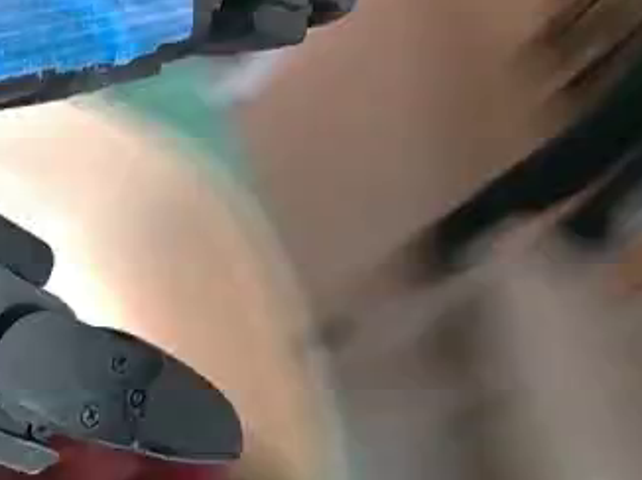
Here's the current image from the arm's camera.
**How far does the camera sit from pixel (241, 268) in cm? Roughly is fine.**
31

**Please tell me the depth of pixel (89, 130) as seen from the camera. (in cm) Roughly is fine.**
31

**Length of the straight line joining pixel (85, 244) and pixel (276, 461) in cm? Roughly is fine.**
12

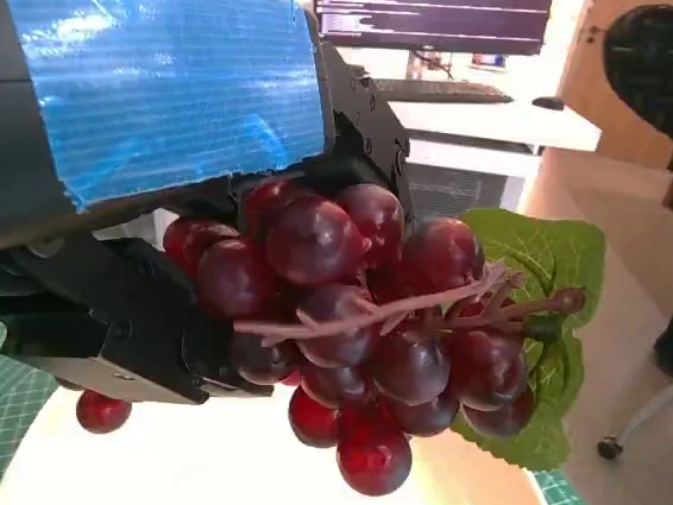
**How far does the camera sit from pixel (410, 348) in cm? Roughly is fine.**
9

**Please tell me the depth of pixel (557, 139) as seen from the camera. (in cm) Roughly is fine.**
110

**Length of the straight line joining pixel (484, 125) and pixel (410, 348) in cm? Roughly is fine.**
111

